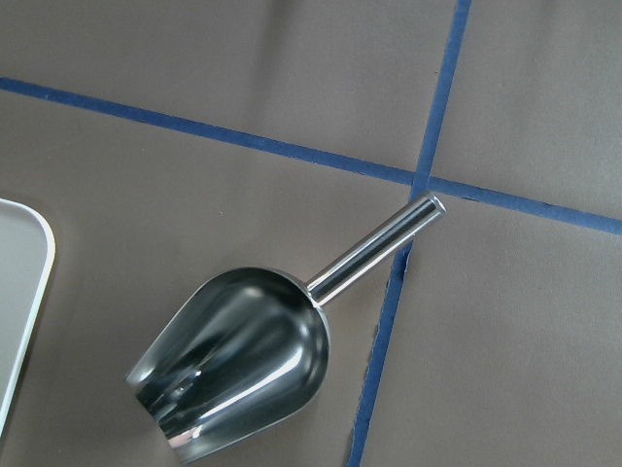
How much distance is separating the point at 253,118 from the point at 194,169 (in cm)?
5.7

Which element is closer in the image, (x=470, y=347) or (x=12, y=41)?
(x=470, y=347)

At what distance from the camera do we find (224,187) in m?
0.327

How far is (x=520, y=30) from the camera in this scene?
12.77 inches

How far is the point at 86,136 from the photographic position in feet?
1.104

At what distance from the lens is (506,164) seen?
1.040ft

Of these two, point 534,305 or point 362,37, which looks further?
point 362,37

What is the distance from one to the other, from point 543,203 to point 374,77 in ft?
0.490

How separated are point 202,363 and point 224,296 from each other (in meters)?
0.048

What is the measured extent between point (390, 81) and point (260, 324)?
0.639 feet

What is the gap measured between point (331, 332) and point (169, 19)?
263 mm

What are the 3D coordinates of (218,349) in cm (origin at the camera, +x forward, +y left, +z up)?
(28.9, 6.1, -7.6)

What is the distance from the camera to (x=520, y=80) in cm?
32.1

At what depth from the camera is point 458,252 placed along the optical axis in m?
0.314

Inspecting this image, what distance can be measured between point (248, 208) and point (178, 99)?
0.322 feet

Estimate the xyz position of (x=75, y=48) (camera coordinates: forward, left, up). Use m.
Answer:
(0.343, 0.182, 0.141)

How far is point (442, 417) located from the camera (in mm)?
305

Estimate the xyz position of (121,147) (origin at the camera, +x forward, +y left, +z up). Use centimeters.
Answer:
(33.4, 14.1, 6.3)

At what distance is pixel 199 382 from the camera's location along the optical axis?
0.292 meters

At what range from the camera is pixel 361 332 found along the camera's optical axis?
1.026 ft
